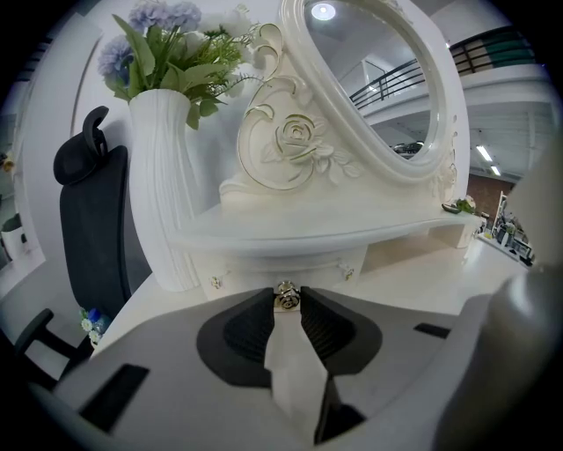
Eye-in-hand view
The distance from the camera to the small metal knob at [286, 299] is 0.104 m.
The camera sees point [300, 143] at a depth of 0.173 m.
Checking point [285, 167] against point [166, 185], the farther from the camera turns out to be point [285, 167].
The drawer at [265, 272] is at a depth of 0.110 m.
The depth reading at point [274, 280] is 0.111 m.
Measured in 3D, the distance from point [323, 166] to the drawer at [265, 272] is 0.179 m.
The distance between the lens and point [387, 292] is 0.142 m.
